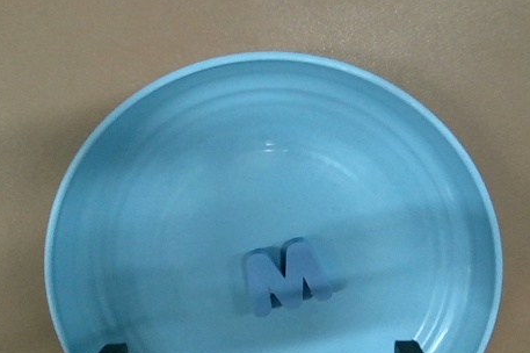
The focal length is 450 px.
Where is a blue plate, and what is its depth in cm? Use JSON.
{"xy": [245, 153], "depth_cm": 20.1}
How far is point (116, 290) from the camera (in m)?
0.210
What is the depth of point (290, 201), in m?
0.206
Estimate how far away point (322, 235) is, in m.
0.209
